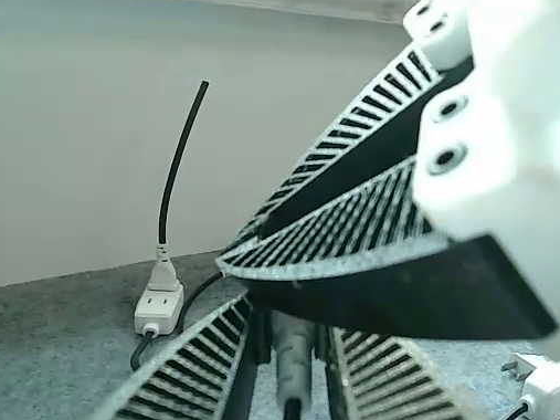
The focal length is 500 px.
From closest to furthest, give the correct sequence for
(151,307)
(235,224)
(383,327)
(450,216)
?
(450,216)
(383,327)
(151,307)
(235,224)

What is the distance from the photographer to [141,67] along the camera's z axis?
1.418 feet

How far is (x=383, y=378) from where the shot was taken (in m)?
0.085

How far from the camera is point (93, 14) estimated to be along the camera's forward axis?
1.322 feet

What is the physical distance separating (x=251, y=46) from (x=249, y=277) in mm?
404

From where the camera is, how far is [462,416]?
7.4 centimetres

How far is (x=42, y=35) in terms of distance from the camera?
0.392 m

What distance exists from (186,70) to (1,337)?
0.258 metres

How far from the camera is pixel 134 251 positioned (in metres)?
0.481

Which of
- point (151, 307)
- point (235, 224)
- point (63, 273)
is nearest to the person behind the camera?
point (151, 307)

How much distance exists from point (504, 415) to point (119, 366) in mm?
254

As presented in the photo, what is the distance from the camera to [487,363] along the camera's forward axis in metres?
0.363

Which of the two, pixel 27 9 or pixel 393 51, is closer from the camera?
pixel 27 9

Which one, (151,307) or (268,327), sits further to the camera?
(151,307)

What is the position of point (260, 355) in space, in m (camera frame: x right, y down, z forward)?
(-0.005, 0.033, 0.115)

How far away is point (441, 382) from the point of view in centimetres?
8.1

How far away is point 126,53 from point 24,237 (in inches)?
6.89

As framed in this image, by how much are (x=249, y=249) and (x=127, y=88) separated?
36.2 centimetres

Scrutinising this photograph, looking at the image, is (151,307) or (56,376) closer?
(56,376)

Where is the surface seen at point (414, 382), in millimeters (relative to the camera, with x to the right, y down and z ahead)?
(23, 29, 82)

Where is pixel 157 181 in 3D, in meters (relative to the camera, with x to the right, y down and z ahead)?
(-0.113, -0.026, 0.470)

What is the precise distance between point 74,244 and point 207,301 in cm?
13.1

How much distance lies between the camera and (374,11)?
0.487 m
